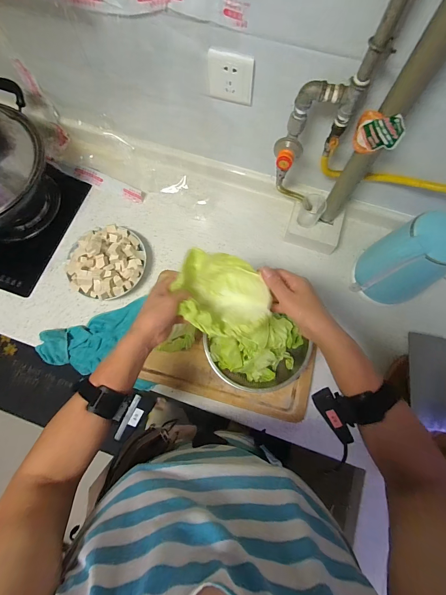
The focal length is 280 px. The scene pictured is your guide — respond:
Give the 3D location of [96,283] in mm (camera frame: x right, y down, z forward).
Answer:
(-287, -32, 645)

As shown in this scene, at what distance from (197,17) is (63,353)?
0.686 metres

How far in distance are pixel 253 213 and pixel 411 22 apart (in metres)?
0.445

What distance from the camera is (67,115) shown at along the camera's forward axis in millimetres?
782

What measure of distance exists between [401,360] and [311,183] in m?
0.478

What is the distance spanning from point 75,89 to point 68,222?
12.58 inches

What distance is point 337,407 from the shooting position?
38.3 centimetres

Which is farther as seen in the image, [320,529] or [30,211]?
[30,211]

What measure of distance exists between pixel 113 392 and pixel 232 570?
24.4cm

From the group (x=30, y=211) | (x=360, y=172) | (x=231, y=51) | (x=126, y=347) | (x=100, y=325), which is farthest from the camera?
(x=30, y=211)

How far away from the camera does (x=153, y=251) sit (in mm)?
736

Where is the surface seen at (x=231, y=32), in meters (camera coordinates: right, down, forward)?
(0.014, -0.438, 0.471)

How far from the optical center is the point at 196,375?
2.047ft

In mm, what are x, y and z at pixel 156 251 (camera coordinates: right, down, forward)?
(-172, -118, 736)

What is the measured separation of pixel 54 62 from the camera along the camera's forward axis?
647 millimetres

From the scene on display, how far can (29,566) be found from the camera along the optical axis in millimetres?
238

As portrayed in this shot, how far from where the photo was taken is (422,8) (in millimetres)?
363

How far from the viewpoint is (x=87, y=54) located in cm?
59.2

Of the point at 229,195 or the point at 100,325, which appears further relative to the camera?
the point at 229,195

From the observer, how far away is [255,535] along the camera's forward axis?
0.268 m

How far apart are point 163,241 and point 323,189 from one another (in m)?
0.437

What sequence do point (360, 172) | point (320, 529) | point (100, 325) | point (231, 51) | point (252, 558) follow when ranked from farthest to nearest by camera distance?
point (100, 325) → point (360, 172) → point (231, 51) → point (320, 529) → point (252, 558)

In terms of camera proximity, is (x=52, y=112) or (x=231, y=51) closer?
(x=231, y=51)
